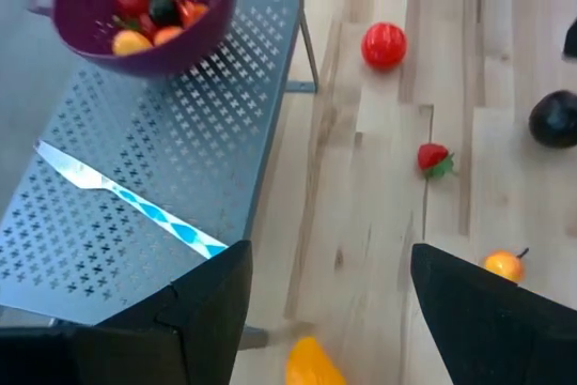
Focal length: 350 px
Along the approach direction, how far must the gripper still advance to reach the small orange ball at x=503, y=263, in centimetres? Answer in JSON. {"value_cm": 17.7}
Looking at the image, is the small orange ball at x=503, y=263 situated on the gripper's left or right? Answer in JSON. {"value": "right"}
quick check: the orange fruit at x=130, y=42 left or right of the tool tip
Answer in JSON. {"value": "left"}
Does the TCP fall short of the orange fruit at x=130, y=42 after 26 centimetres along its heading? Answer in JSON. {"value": false}
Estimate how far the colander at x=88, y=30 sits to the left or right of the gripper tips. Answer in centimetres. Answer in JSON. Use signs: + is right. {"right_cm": -19.0}
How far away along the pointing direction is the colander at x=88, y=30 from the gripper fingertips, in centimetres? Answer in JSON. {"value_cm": 22.0}
